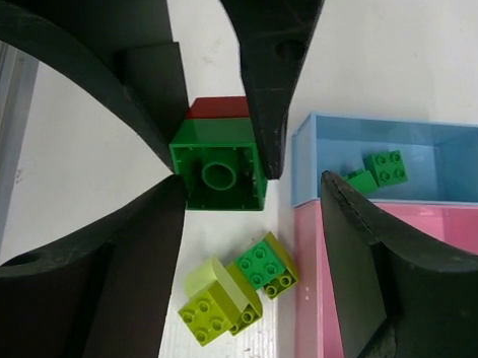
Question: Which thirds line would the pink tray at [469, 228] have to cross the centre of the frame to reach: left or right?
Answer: left

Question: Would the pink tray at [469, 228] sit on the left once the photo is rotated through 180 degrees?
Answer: yes

